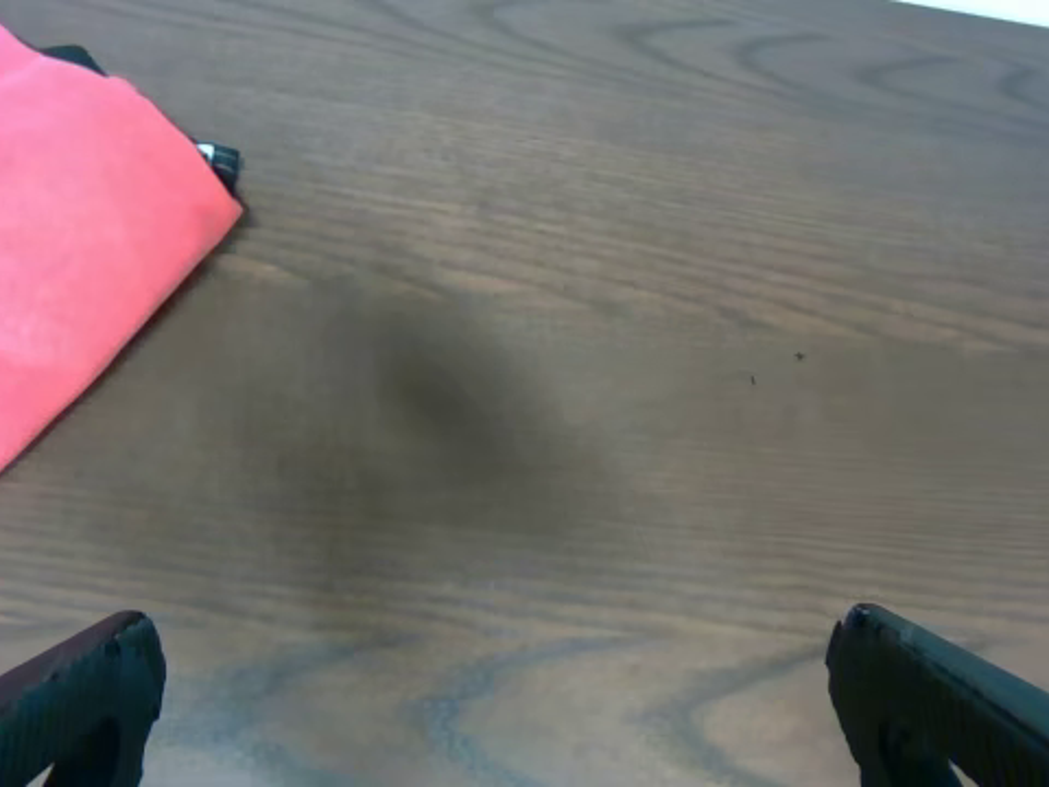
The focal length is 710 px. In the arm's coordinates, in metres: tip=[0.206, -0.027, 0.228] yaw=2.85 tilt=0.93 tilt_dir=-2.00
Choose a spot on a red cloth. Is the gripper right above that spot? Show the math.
Red cloth: pixel (16, 206)
Going straight down, the gripper lands at: (392, 716)
Offset right in the image ≈ -0.187 m
Offset up in the image ≈ 0.201 m
Image right, in the arm's axes = (cos(yaw), sin(yaw)) = (cos(2.85), sin(2.85)) = (-0.958, 0.287)
Image up, in the arm's axes = (-sin(yaw), cos(yaw)) = (-0.287, -0.958)
Move = offset right × image right + offset up × image up = -0.187 × (-0.958, 0.287) + 0.201 × (-0.287, -0.958) = (0.121, -0.246) m
New position = tip + move = (0.206, -0.027) + (0.121, -0.246) = (0.327, -0.273) m
Length of the move = √(0.121² + (-0.246)²) = 0.274 m
Lined up (within 0.02 m)? 0.274 ≥ 0.02, so no
